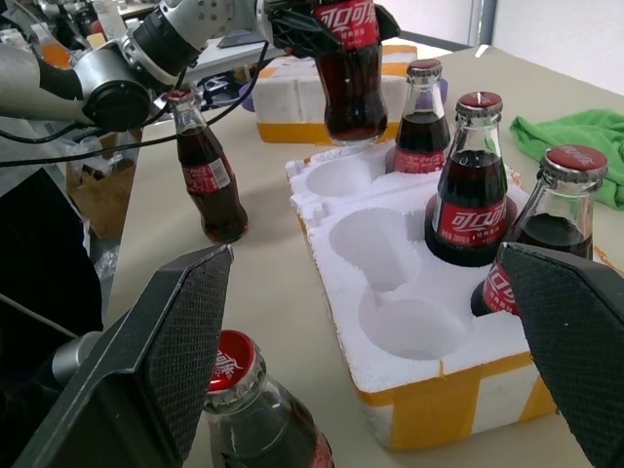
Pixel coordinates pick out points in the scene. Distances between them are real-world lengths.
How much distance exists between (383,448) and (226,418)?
167mm

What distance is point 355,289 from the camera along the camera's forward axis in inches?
10.23

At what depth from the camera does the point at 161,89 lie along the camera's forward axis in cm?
38.9

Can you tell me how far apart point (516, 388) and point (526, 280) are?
161 millimetres

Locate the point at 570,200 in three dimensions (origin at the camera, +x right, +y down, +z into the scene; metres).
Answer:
(0.130, -0.016, 0.188)

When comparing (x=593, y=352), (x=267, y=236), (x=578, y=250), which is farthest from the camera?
(x=267, y=236)

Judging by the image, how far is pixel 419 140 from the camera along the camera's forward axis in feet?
1.113

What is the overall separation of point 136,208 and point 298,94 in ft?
0.963

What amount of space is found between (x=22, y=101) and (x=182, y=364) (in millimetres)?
387

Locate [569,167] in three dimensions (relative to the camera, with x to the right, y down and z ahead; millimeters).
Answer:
(124, -32, 181)

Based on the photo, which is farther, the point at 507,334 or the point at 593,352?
the point at 507,334

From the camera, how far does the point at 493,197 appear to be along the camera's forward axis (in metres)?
0.259

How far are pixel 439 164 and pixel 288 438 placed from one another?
0.270m

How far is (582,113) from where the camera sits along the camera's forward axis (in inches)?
20.79

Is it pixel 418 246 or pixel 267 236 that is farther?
pixel 267 236

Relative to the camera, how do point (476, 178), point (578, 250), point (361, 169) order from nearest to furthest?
point (578, 250), point (476, 178), point (361, 169)

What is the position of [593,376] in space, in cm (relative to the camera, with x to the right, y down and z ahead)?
(5.0, 2.5, 6.7)

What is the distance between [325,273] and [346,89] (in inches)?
6.22

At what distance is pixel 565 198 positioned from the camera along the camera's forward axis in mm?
189

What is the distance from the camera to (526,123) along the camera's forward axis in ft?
1.776

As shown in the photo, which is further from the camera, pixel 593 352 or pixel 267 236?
pixel 267 236

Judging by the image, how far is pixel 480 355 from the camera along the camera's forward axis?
0.651 feet

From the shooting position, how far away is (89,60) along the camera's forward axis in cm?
36.7
